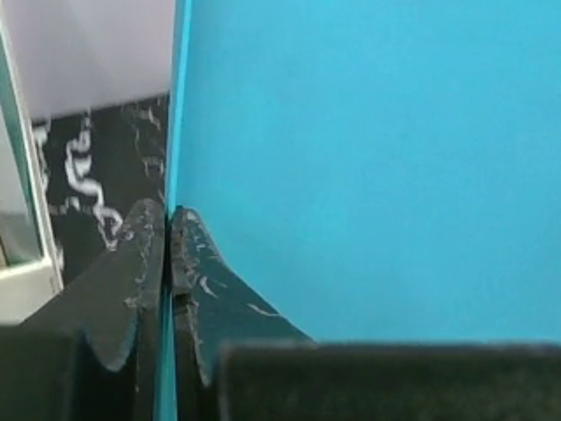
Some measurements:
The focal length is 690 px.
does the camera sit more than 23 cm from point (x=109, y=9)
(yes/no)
yes
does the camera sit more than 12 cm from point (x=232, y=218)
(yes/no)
yes
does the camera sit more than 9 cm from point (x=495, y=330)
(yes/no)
yes
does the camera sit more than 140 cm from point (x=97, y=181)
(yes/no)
no
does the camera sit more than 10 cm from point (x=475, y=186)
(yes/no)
yes
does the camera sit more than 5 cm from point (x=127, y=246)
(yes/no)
yes
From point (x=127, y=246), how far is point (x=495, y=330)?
11.1 cm
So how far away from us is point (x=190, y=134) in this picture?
14.3 cm
